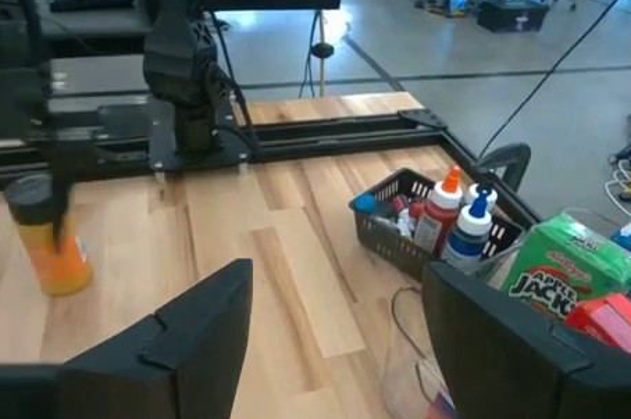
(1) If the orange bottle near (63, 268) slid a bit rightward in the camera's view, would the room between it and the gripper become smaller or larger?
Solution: smaller
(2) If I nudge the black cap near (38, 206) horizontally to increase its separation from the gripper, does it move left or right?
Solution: left
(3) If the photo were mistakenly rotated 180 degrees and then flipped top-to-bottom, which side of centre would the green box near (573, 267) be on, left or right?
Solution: left
